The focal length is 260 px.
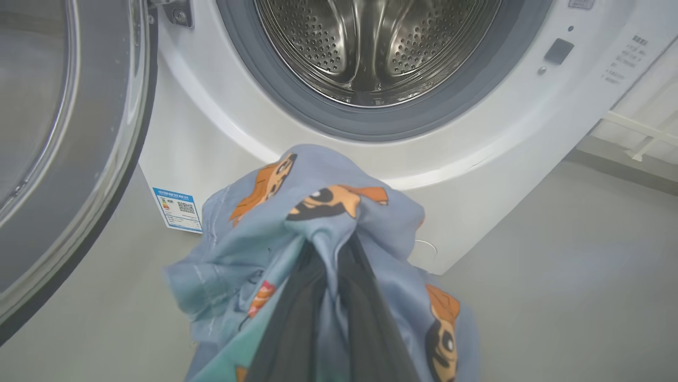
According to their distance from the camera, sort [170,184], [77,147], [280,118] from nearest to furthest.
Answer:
[77,147] < [280,118] < [170,184]

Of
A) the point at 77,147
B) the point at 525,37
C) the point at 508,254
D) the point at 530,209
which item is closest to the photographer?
the point at 77,147

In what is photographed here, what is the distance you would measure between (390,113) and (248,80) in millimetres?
174

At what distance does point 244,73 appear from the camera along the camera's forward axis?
29.1cm

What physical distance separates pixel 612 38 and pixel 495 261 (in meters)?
0.521

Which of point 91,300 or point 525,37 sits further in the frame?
point 91,300

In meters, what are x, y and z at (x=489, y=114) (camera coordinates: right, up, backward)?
(0.179, 0.084, -0.310)

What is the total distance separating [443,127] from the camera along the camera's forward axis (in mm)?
328

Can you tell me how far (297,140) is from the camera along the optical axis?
1.154 feet

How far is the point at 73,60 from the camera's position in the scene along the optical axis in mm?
168

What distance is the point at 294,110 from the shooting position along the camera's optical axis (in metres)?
0.319

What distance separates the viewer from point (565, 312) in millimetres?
568

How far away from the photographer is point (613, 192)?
1027 mm

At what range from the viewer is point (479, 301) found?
541 mm

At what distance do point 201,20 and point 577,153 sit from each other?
1465 mm

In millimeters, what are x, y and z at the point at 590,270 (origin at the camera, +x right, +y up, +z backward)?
(674, -224, -679)

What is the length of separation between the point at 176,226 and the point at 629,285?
112.0cm

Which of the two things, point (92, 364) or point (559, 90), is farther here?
point (92, 364)

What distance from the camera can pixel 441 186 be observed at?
1.224 ft

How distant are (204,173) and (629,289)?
3.435 feet

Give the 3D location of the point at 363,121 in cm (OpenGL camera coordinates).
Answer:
(3.3, 8.1, -33.3)

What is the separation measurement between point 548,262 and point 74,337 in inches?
37.98

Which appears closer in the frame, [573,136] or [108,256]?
[573,136]
